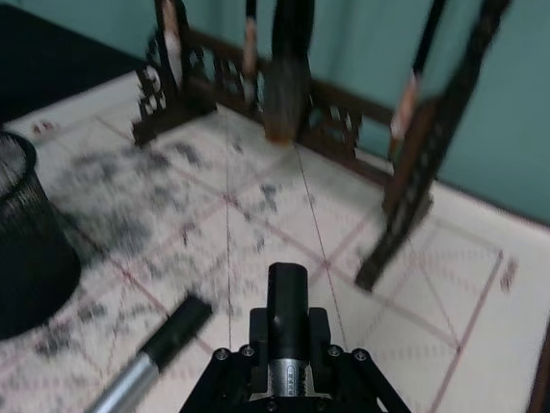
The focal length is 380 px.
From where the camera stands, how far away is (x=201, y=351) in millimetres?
224

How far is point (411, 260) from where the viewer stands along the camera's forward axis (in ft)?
0.926

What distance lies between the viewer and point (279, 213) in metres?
0.309

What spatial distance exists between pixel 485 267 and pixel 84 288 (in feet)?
0.930

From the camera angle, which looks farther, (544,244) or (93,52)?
(93,52)

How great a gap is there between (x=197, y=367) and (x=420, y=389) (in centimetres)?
12.7

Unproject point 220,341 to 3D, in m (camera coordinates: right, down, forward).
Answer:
(-0.033, 0.081, 0.230)

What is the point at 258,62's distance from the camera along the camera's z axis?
10.71 inches

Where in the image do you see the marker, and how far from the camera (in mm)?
(148, 370), 204 mm

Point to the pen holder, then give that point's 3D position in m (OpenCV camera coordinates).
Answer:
(3, 248), at (-0.136, 0.021, 0.188)

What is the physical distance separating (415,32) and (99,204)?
293 mm

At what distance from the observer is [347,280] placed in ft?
0.874

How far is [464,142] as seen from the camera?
0.327 meters

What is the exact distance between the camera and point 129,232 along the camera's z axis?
11.25 inches

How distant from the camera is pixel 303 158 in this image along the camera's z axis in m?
0.364

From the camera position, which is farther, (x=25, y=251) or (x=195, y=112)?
(x=195, y=112)

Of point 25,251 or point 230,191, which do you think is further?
point 230,191

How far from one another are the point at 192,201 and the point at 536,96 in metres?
0.277

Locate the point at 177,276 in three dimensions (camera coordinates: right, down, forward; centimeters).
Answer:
(-6.7, 4.8, 26.1)
